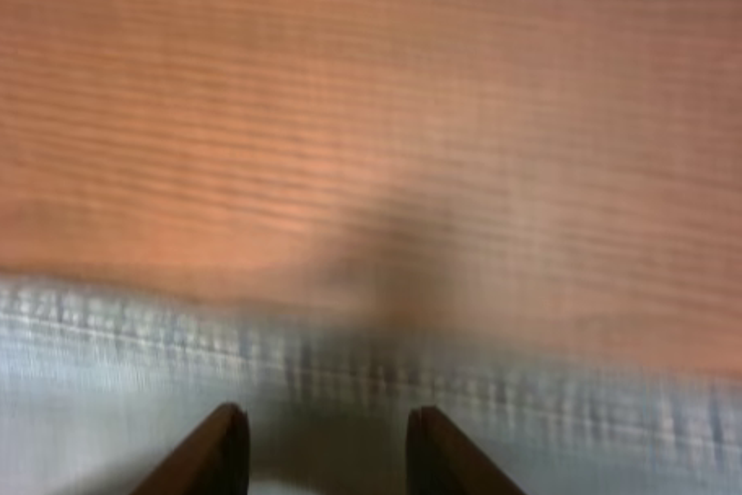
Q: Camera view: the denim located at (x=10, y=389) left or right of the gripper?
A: left
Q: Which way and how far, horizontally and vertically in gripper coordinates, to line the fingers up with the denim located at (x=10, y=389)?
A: left 9.7 cm and down 3.8 cm
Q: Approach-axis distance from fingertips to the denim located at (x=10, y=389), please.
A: 5.5 cm
